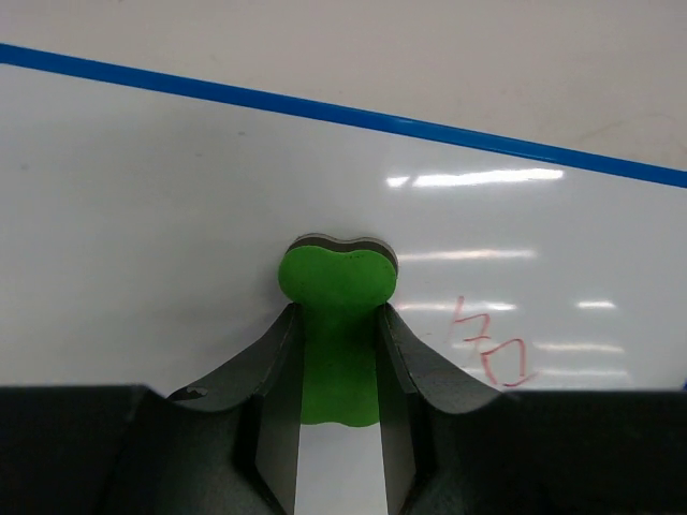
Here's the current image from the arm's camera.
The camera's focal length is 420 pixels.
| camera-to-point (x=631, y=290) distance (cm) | 16 |
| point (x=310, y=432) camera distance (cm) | 17 |
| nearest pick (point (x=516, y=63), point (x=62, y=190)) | point (x=62, y=190) |
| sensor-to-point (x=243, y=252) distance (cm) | 14 |
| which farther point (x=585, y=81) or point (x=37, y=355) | point (x=585, y=81) |
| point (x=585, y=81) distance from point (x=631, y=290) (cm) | 28 |
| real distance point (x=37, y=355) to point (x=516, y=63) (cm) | 39 |
